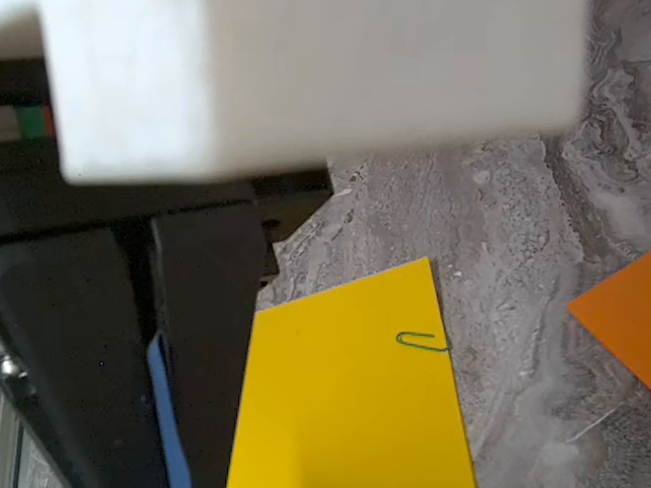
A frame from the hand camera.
<question>how far away is the point at (311, 417) from the camera in this shot
(Unit: cm) Return JSON.</question>
<answer>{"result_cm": 36.9}</answer>
<question>how far away is the point at (575, 318) from the camera in this shot
(Unit: cm) Return JSON.</question>
<answer>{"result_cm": 36.0}</answer>
<question>how far away is the point at (410, 393) from the camera in this shot
(Unit: cm) Return JSON.</question>
<answer>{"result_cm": 35.9}</answer>
<question>how far away is the point at (521, 482) from the camera in this shot
(Unit: cm) Return JSON.</question>
<answer>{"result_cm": 31.2}</answer>
<question>how far away is the point at (169, 275) from the camera in this shot
(Unit: cm) Return JSON.</question>
<answer>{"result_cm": 10.0}</answer>
<question>how far away is the point at (498, 212) from the camera in this shot
(Unit: cm) Return JSON.</question>
<answer>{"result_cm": 42.4}</answer>
<question>Checking: how far is the point at (646, 394) from my camera right now, in cm? Return JSON.</question>
<answer>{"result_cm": 32.4}</answer>
